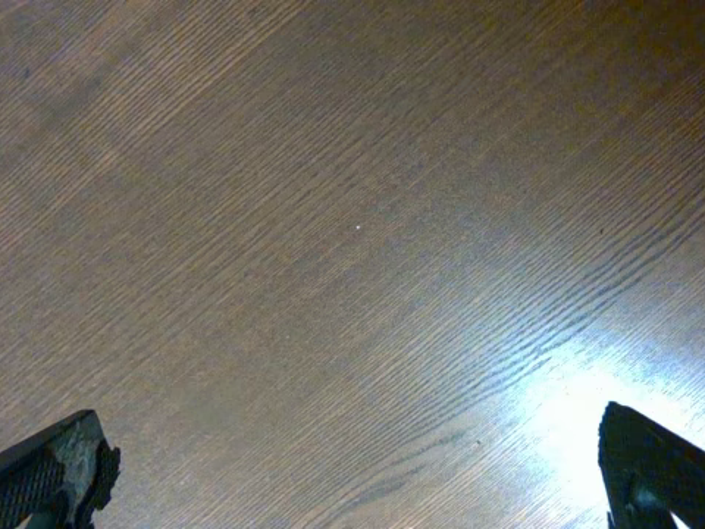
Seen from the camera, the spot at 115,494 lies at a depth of 11 in.
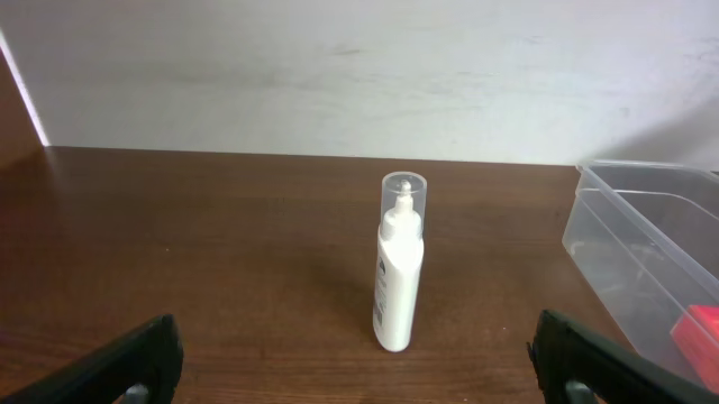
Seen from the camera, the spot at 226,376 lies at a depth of 10 in.
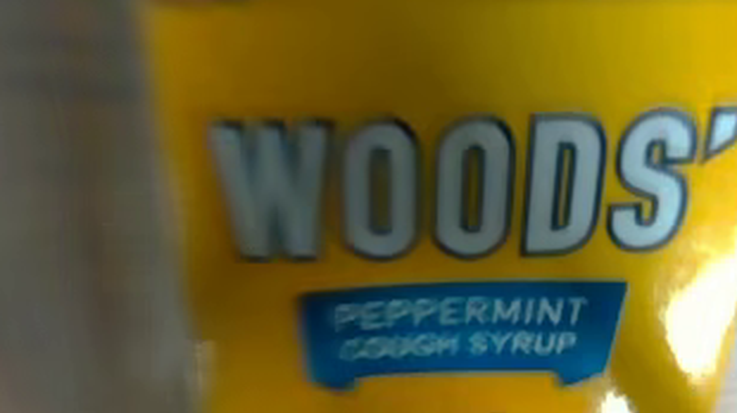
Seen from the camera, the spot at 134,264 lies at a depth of 7 in.
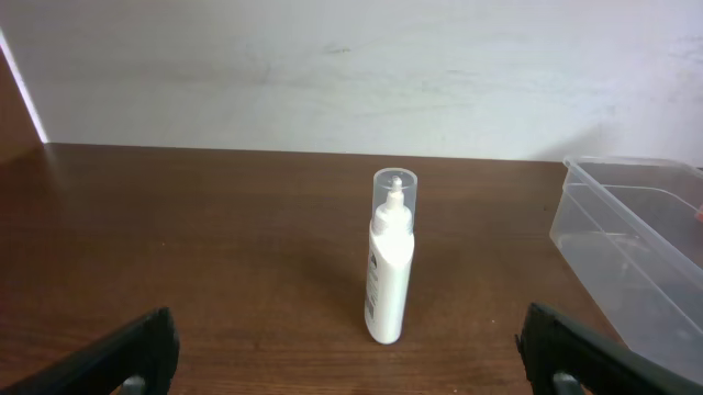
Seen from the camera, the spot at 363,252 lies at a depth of 15 in.
